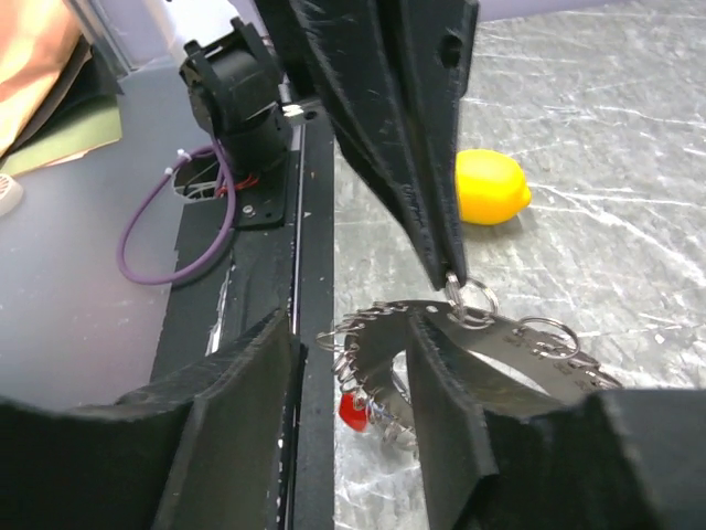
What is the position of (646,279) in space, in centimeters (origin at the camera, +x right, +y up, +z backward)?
(24.0, -1.4, -36.1)

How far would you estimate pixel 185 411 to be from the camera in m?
0.064

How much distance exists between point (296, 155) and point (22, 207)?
337 millimetres

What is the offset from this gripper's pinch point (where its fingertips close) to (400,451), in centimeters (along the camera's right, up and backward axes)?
(3.4, -11.5, -15.8)

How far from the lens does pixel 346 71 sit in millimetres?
123

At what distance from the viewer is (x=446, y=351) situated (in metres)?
0.102

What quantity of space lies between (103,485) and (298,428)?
0.301 m

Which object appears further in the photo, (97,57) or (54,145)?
(97,57)

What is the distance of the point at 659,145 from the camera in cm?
44.9

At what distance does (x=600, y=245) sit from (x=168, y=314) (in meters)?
0.398

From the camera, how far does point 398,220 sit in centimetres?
17.0

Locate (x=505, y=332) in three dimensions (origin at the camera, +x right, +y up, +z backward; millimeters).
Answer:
(54, -26, -161)

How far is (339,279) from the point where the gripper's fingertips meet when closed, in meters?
0.253

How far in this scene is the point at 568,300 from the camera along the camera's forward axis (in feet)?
1.179

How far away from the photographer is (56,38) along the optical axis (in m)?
0.664

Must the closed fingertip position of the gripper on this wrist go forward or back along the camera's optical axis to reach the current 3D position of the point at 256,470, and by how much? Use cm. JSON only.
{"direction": "back", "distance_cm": 5.1}

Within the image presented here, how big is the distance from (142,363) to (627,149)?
517mm

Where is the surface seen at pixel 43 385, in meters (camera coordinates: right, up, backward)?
(-0.275, -0.106, -0.372)

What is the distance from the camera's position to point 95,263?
447 millimetres

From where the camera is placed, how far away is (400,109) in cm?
13.2

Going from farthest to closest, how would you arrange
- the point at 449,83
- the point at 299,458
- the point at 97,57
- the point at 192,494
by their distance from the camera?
the point at 97,57 > the point at 299,458 > the point at 449,83 > the point at 192,494

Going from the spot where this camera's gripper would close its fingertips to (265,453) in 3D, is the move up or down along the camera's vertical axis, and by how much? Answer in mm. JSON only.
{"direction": "down", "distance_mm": 28}

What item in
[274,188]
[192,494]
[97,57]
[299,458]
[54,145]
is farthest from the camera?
[97,57]

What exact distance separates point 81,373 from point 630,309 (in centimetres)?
46.7

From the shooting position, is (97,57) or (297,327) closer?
(297,327)

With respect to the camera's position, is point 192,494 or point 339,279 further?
point 339,279

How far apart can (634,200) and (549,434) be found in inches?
17.76
